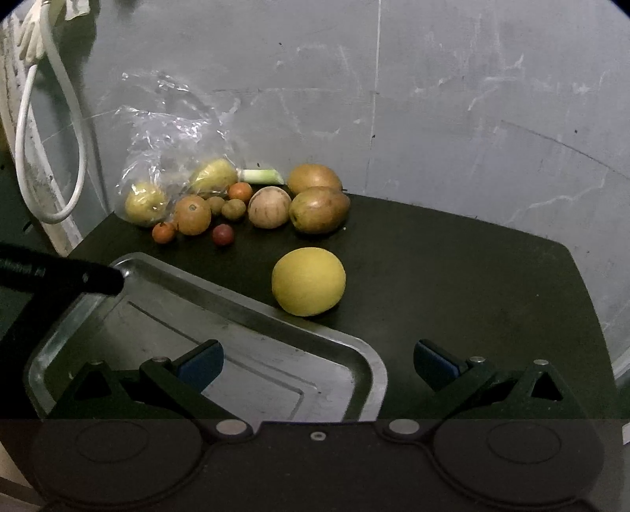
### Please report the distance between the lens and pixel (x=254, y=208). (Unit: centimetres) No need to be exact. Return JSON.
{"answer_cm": 32}

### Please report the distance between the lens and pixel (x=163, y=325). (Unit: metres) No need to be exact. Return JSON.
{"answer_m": 0.24}

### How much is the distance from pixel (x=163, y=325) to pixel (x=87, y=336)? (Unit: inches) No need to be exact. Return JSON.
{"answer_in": 4}

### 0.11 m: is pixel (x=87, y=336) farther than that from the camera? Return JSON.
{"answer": true}

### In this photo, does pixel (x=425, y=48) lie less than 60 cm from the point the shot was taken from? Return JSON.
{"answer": true}

